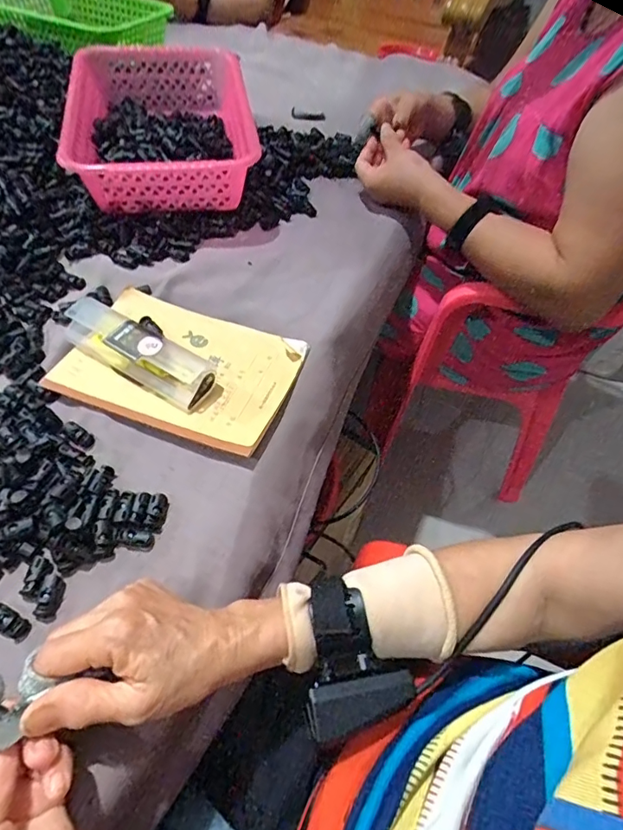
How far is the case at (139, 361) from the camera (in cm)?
46.2
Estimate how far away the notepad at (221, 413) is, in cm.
47.8
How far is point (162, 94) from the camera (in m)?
0.59
